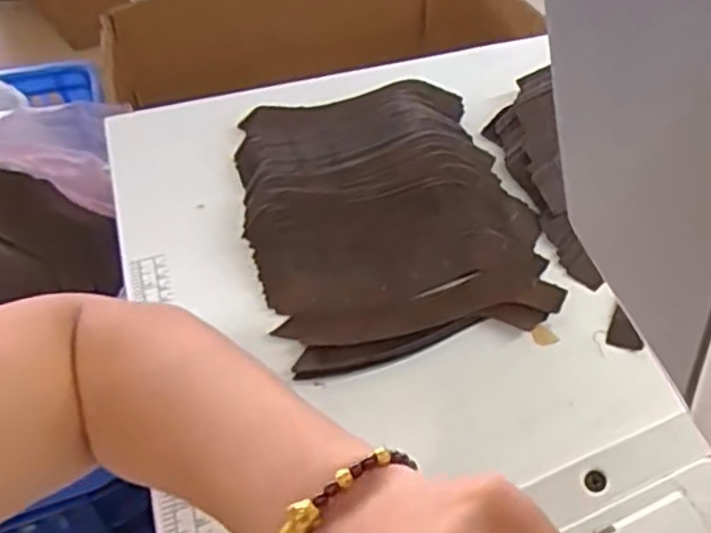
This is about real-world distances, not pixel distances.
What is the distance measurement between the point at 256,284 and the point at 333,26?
0.688m

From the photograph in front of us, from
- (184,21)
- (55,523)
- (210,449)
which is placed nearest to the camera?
(210,449)

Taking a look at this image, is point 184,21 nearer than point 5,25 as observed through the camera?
Yes

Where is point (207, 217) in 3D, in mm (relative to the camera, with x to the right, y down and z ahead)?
(-101, -37, 569)

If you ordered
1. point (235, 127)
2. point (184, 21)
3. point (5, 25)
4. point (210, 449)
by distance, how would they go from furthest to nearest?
point (5, 25), point (184, 21), point (235, 127), point (210, 449)

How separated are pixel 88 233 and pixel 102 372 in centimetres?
42.6

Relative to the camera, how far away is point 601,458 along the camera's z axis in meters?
0.420

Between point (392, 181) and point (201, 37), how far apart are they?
0.656m

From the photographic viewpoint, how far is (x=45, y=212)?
727mm

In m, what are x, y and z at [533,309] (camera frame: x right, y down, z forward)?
(0.116, 0.028, 0.489)

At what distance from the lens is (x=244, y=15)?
3.507 feet

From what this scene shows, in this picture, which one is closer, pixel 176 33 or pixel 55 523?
pixel 55 523

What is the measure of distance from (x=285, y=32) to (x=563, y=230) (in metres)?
0.694

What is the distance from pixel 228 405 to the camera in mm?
303

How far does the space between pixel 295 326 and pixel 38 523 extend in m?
0.320

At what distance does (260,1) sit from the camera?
106.5 cm

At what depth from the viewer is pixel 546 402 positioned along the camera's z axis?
17.81 inches

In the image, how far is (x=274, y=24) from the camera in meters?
1.087

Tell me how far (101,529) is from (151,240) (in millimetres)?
297

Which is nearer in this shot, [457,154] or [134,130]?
[457,154]

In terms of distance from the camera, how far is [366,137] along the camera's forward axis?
56.8 centimetres

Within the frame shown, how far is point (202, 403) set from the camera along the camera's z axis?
1.019ft

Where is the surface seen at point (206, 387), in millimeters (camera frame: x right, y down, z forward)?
(-54, 44, 313)
